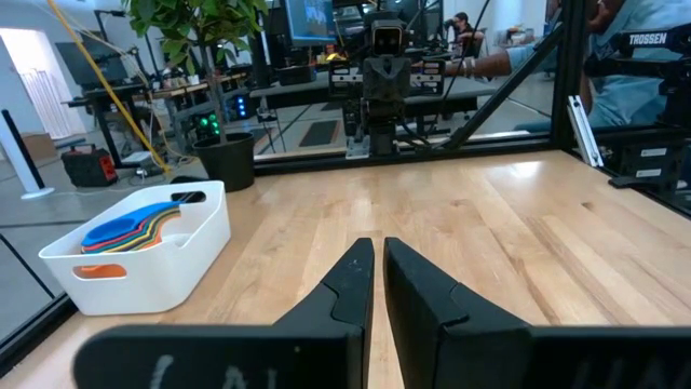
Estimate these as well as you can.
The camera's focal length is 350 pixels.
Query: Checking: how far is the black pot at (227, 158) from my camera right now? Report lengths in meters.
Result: The camera is 0.676 m from the black pot at (227, 158).
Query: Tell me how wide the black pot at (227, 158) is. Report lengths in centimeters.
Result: It measures about 9.4 cm.
